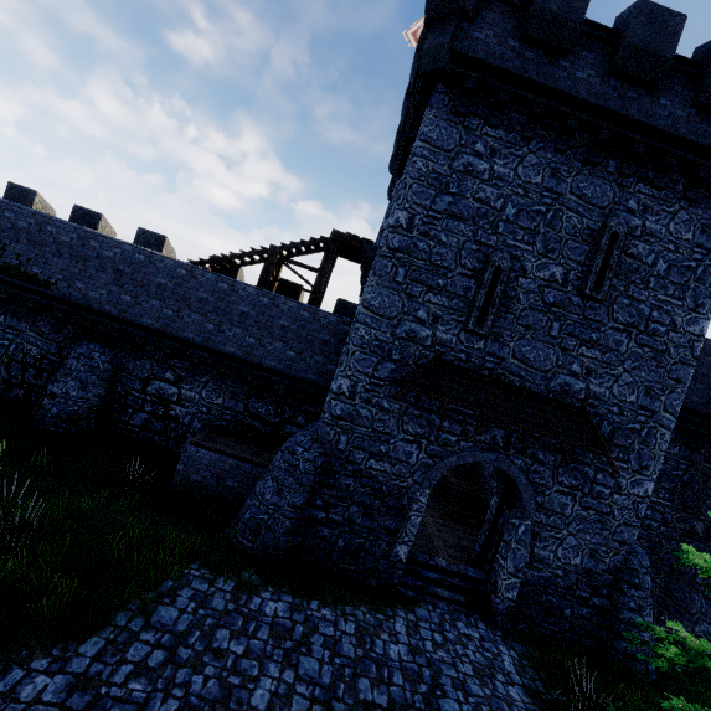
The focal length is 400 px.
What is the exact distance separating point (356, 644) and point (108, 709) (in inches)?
177

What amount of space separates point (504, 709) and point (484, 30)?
15.9m

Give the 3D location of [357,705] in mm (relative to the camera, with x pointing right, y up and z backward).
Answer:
(53, -6121, -7066)

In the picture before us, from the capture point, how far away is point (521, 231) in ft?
36.3

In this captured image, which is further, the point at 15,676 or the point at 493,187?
the point at 493,187

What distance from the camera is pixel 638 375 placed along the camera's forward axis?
11.2 m

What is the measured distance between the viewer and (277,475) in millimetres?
10841

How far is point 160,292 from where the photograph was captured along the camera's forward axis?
14.0 metres

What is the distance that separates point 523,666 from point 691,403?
34.8 feet

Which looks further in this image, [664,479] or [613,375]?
[664,479]

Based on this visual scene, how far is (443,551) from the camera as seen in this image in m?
13.0

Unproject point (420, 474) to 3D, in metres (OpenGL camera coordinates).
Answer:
(1.84, -3.36, -11.24)

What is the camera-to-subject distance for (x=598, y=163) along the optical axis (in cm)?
1084

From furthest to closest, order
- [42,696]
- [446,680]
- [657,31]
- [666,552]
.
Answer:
[666,552]
[657,31]
[446,680]
[42,696]

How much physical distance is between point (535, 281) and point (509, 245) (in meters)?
1.26

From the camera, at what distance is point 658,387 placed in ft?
36.9

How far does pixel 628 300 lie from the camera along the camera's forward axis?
36.6ft

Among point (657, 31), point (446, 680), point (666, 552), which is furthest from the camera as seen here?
point (666, 552)

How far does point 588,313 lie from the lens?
11158mm

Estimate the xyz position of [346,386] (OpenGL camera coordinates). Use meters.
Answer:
(-0.23, -0.86, -11.14)

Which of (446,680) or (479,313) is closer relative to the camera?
(446,680)

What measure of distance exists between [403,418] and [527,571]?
5.69 metres

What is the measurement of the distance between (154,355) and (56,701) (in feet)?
35.1
